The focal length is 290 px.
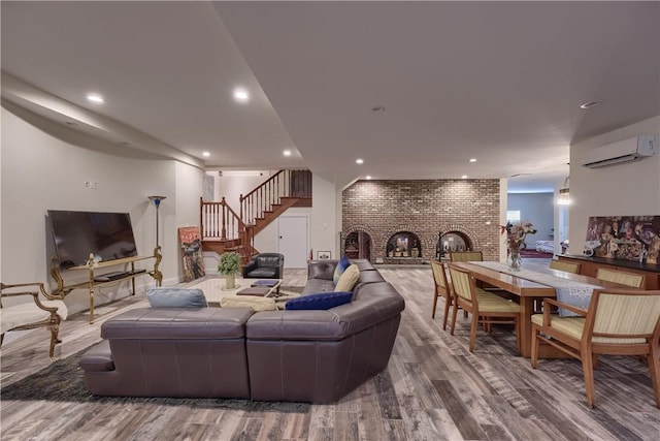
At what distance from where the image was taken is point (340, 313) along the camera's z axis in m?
2.15

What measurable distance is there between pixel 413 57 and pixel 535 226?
14.3 metres

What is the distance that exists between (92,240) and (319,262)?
3549 mm

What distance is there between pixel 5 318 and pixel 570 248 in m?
7.48

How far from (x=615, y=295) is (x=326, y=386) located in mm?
2192

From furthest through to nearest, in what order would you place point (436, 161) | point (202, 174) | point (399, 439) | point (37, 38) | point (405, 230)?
point (405, 230) > point (202, 174) > point (436, 161) > point (37, 38) > point (399, 439)

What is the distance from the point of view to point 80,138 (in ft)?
14.8

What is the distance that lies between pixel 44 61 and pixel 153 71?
944mm

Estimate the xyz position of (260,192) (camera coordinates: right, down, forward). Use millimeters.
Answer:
(-2129, -851, 8945)

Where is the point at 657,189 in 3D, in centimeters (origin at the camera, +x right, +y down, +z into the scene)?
(403, -38, 360)

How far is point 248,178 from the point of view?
9953 millimetres

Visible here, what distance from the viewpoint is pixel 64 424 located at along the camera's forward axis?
6.56 feet

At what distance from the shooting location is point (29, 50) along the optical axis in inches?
102

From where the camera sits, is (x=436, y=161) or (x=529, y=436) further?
(x=436, y=161)

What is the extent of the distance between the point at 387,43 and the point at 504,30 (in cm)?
73

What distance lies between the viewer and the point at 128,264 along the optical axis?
5.43 m

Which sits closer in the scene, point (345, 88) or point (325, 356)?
point (325, 356)

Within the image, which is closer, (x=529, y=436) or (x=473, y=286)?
(x=529, y=436)

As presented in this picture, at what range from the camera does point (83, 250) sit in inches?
170

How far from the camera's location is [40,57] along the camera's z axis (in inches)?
106

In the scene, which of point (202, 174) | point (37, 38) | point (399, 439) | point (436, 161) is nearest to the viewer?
point (399, 439)

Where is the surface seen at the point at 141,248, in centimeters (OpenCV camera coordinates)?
(-365, 54, 567)

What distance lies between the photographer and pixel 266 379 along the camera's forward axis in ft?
7.09
